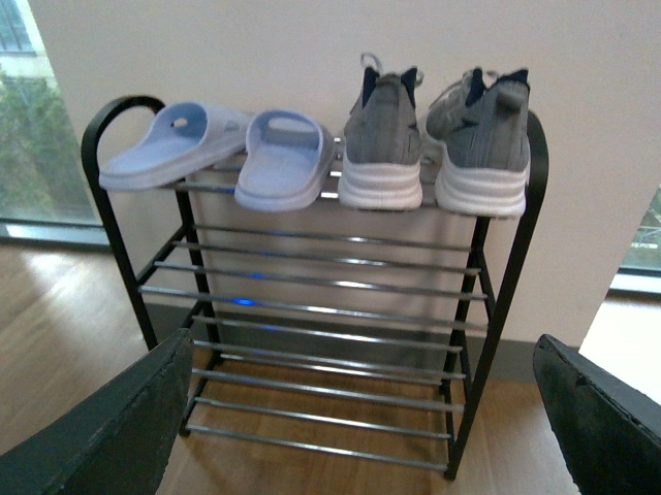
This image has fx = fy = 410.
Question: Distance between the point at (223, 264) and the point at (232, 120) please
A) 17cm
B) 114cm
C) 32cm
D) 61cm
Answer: C)

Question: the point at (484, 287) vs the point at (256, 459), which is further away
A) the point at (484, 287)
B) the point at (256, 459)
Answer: B)

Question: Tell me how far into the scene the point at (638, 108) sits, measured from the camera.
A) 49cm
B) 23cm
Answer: A)

